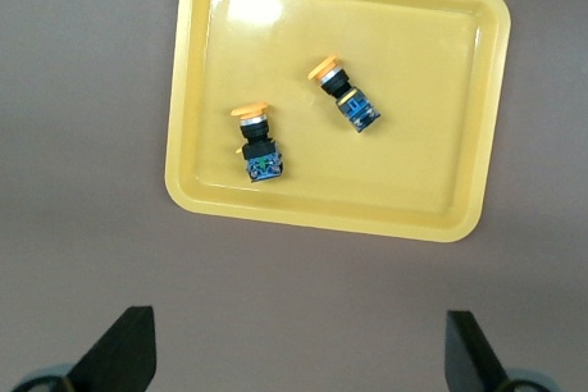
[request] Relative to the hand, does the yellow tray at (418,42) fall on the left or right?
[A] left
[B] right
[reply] [B]
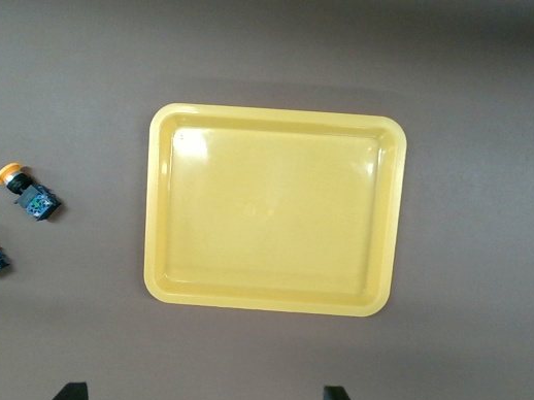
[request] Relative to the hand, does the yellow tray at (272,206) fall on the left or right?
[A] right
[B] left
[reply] [A]
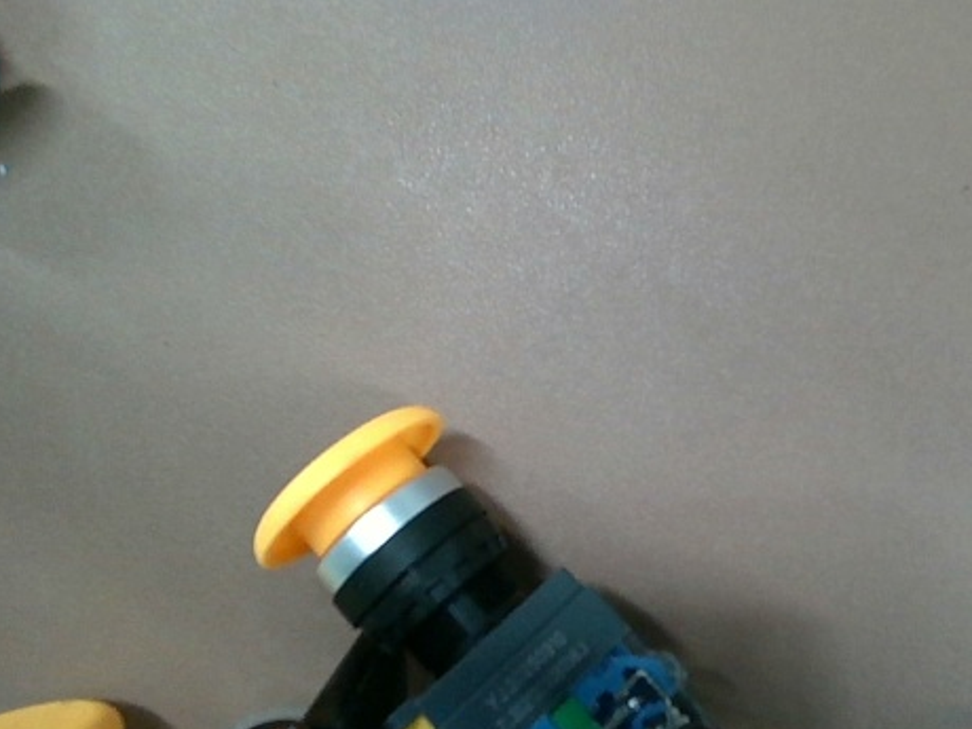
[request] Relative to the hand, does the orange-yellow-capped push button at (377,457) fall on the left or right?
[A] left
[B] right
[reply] [A]
